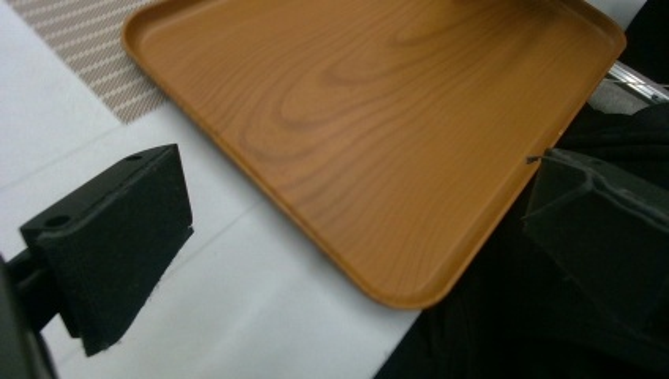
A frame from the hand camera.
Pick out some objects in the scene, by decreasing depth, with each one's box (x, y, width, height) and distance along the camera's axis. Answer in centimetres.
1. brown wooden tray: [123, 0, 502, 308], 23.4 cm
2. beige striped placemat: [8, 0, 158, 123], 22.8 cm

